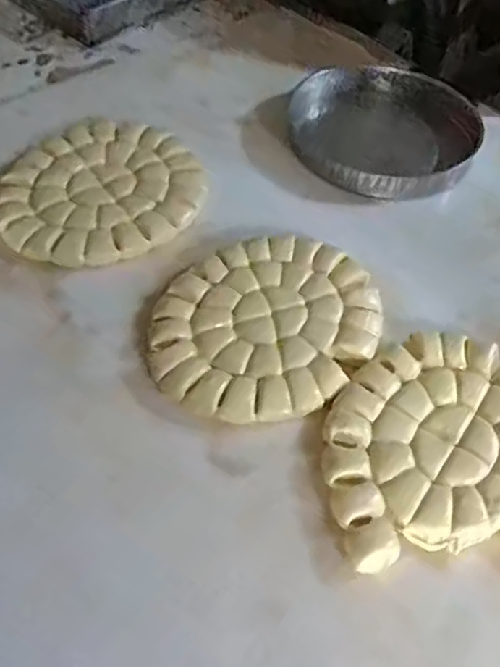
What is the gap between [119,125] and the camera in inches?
35.10

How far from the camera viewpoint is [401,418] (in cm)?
61.0

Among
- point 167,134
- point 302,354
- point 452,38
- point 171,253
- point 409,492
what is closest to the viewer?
point 409,492

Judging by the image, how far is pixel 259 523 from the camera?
1.871ft

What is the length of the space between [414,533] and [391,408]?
0.435 ft

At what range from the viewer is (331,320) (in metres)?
0.683

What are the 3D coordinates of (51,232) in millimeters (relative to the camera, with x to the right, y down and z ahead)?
(-250, -130, 765)

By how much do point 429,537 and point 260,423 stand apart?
204 millimetres

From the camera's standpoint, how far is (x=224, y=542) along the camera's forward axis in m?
0.565

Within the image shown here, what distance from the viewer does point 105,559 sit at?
564 mm

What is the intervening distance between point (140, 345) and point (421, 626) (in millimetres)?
407

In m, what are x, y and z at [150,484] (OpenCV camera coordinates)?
(-0.096, 0.150, 0.599)

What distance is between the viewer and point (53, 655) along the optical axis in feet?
1.712

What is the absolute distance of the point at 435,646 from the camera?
498 millimetres

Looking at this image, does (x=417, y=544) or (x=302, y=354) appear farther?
(x=302, y=354)

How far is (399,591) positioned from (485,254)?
19.06 inches

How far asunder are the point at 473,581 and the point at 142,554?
310mm

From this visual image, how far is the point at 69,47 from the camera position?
107.3 cm

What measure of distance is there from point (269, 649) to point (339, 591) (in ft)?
0.252

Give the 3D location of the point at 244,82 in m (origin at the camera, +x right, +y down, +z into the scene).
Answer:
(-0.007, -0.435, 0.995)

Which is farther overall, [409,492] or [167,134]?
[167,134]

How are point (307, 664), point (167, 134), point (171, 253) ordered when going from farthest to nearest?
point (167, 134) → point (171, 253) → point (307, 664)
